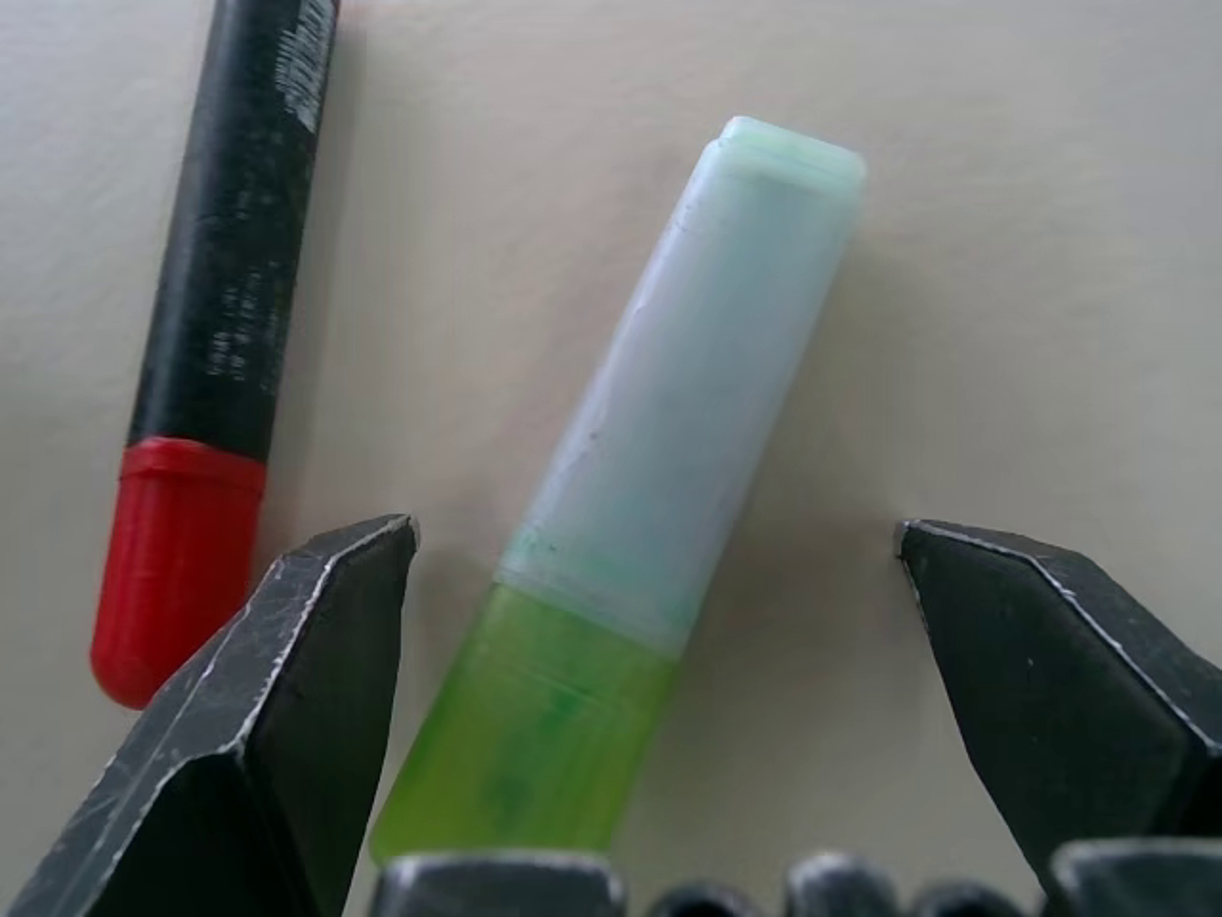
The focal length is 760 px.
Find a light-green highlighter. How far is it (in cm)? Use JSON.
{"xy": [524, 759], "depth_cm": 8.9}
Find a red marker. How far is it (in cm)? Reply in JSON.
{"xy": [210, 377], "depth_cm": 10.3}
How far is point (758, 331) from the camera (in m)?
0.101
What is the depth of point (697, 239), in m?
0.103
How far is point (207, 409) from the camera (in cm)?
10.2
